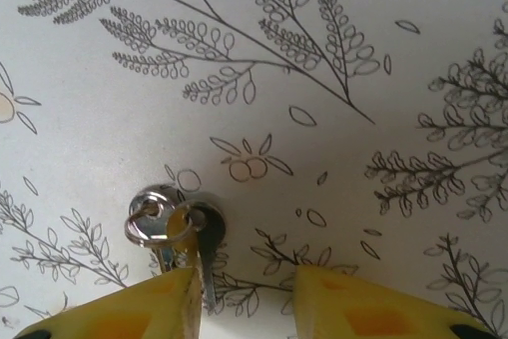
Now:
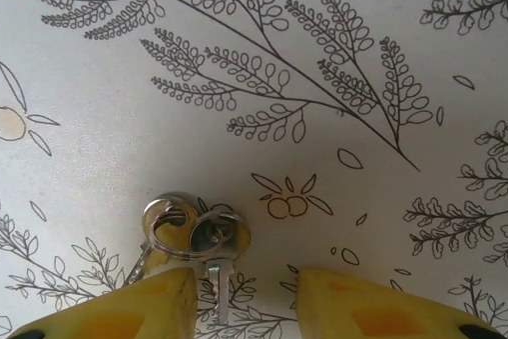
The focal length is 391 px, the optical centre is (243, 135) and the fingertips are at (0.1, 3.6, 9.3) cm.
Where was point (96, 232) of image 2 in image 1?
[80, 203]
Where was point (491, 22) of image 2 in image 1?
out of view
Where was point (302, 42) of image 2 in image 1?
[242, 4]
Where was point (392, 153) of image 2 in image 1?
[344, 107]
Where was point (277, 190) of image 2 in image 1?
[236, 152]
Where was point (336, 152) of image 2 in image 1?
[288, 110]
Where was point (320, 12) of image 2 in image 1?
out of view
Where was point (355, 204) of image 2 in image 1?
[314, 162]
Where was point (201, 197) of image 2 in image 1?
[167, 164]
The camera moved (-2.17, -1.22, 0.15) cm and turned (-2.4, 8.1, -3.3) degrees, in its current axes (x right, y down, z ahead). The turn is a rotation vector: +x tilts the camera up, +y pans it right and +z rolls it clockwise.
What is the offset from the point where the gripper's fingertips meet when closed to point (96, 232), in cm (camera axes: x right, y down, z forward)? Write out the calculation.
In image 1: (80, 203)
Lens distortion: small
Corrected for the turn = (80, 203) rotated by (2.4, -8.1, 3.3) degrees = (8, 179)
Disparity in x = 8 - 96 = -88 px
Pixels from centre = 8 - 243 = -235 px
Depth = (focal length * move right - pixels from centre * move ahead) / disparity = (391 * (-2.17) - (-235) * 0.15) / (-88) = (-848.47 - (-35.25)) / (-88) = -813.22 / (-88) = 9.2 cm
Right of the camera = (x - centre x) * depth / focal length = (96 - 243) * 9.2 / 391 = -3.5 cm
Down from the camera = (y - centre y) * depth / focal length = (232 - 135) * 9.2 / 391 = 2.3 cm
Offset = (right, down, depth) - fingertips = (-3.5, 2.3, 9.2) - (0.1, 3.6, 9.3) = (-3.6, -1.3, -0.1) cm
Would closing now pinch that exact spot? maybe
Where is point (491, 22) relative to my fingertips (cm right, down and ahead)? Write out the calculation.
In image 1: out of view, so can't triangulate
Depth ~ 7.4 cm
Right of the camera = (x - centre x) * depth / focal length = (491 - 243) * 7.4 / 391 = 4.7 cm
Down from the camera = (y - centre y) * depth / focal length = (22 - 135) * 7.4 / 391 = -2.1 cm
Offset = (right, down, depth) - fingertips = (4.7, -2.1, 7.4) - (0.1, 3.6, 9.3) = (4.6, -5.7, -1.9) cm
Would closing now pinch that exact spot? no
